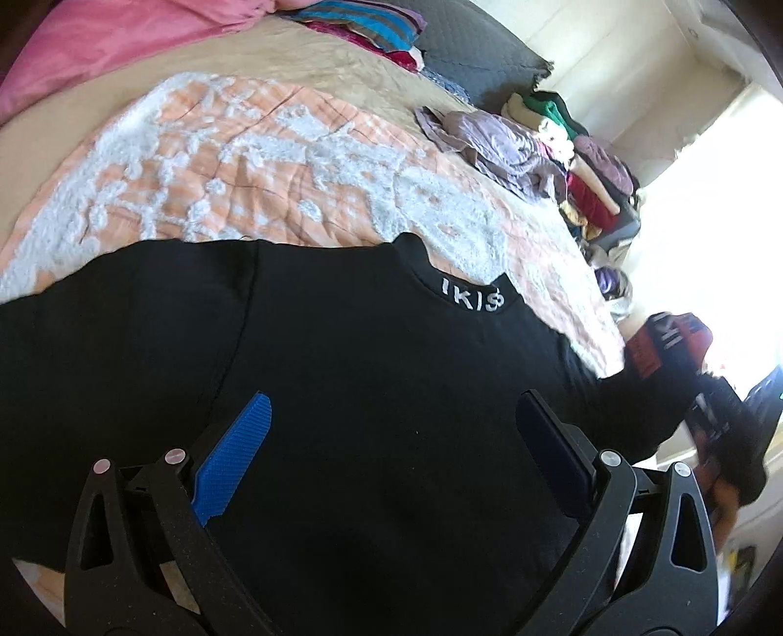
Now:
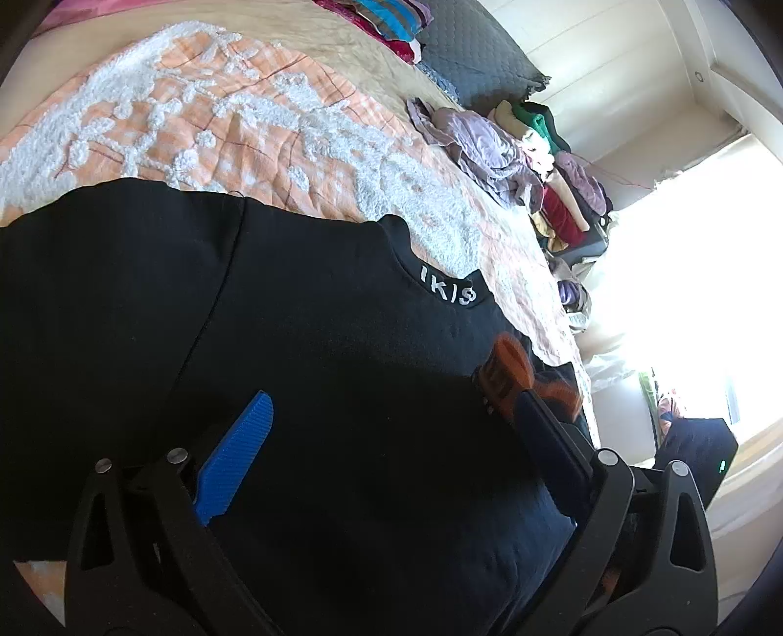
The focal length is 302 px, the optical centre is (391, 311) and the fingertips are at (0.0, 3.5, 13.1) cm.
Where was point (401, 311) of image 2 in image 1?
[424, 327]
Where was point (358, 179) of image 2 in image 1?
[371, 201]
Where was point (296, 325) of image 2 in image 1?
[317, 353]
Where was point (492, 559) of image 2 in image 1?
[531, 564]
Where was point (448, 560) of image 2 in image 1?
[481, 566]
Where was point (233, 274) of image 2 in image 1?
[253, 312]
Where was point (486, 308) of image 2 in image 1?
[516, 311]
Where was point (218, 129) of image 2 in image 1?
[226, 175]
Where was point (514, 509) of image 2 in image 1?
[554, 512]
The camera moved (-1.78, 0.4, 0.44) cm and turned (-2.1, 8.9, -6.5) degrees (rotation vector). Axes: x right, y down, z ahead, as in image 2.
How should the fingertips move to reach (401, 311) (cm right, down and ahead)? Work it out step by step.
Match in image 1: (424, 327)
Lens distortion: small
With the camera's turn undone = (424, 327) rotated by (2.1, -8.9, 6.5) degrees = (376, 317)
Shift in x = 376 − 401 = -25 px
Pixels from centre = 376 − 391 = -15 px
Depth = (focal length × move right − pixels from centre × move ahead) ÷ shift = (302 × (-1.78) − (-15) × 0.44) ÷ (-25) = (-537.56 − (-6.6)) ÷ (-25) = -530.96 ÷ (-25) = 21.2 cm
Right of the camera = (x − centre x) × depth ÷ focal length = (401 − 391) × 21.2 ÷ 302 = 0.7 cm
Down from the camera = (y − centre y) × depth ÷ focal length = (311 − 311) × 21.2 ÷ 302 = 0.0 cm
From the fingertips = (right, down, depth) − fingertips = (0.7, 0.0, 21.2) − (0.0, 3.5, 13.1) = (0.7, -3.5, 8.1) cm
Would closing now pinch that exact spot? no
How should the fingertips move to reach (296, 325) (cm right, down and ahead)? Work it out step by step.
Match in image 1: (317, 353)
Lens distortion: small
With the camera's turn undone = (317, 353) rotated by (2.1, -8.9, 6.5) degrees = (261, 332)
Shift in x = 261 − 296 = -35 px
Pixels from centre = 261 − 391 = -130 px
Depth = (focal length × move right − pixels from centre × move ahead) ÷ shift = (302 × (-1.78) − (-130) × 0.44) ÷ (-35) = (-537.56 − (-57.2)) ÷ (-35) = -480.36 ÷ (-35) = 13.7 cm
Right of the camera ≈ -4.5 cm
Down from the camera ≈ 0.6 cm
From the fingertips = (right, down, depth) − fingertips = (-4.5, 0.6, 13.7) − (0.0, 3.5, 13.1) = (-4.5, -2.9, 0.6) cm
Would closing now pinch that exact spot? no
